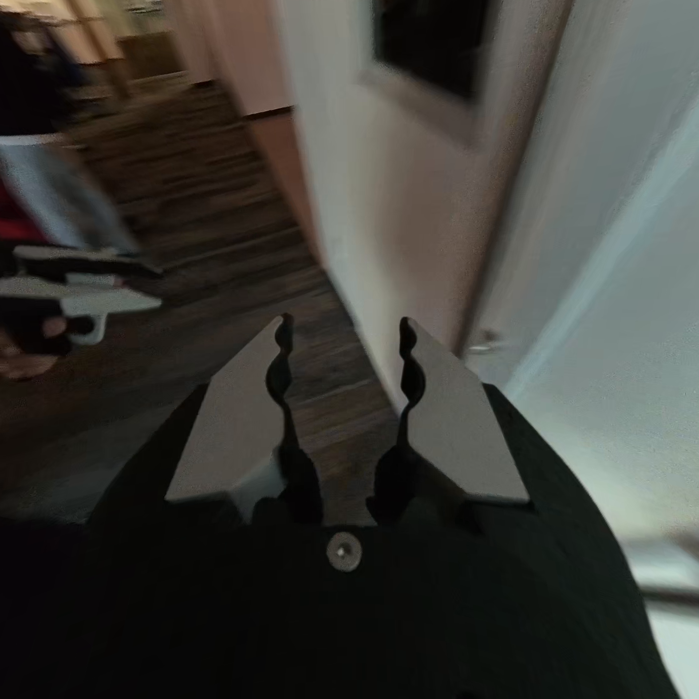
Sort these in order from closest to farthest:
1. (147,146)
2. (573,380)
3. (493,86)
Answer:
(493,86) < (573,380) < (147,146)

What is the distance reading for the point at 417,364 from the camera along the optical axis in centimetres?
10.0

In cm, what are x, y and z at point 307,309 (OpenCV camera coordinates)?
(-26.9, -25.0, 185.7)

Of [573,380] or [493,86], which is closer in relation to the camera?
[493,86]

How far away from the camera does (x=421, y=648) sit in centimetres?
4.0

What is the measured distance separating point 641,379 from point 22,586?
0.576 m

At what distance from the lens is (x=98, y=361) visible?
1.760 m

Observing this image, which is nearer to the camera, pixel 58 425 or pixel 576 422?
pixel 576 422

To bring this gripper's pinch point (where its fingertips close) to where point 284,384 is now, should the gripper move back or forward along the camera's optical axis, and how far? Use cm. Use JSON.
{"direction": "back", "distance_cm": 4.9}

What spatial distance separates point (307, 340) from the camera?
5.604 feet

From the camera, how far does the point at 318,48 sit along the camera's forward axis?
832 mm

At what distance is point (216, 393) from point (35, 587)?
29.3 cm

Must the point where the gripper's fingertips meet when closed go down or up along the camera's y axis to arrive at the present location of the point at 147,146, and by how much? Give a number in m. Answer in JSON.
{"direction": "up", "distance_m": 2.708}

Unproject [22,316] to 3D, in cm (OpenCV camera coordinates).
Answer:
(-24.1, -2.5, 21.6)

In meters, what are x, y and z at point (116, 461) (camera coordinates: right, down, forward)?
(-1.099, 0.528, 1.383)

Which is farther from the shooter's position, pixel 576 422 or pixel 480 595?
pixel 576 422

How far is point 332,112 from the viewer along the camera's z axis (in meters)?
0.902

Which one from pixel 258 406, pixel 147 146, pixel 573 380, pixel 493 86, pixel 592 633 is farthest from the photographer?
pixel 147 146

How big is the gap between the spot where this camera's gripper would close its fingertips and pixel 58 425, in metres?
2.078

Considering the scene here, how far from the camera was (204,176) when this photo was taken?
3.198 metres

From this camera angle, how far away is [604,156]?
0.252 m

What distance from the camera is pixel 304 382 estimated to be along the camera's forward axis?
154.5 cm

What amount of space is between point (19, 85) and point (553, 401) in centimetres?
268.4

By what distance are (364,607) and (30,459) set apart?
2.136m

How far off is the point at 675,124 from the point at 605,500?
436mm

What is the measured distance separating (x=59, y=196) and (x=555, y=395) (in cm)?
274.7

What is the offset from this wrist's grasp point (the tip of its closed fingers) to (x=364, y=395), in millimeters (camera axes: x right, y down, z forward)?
(75, 244, 1320)
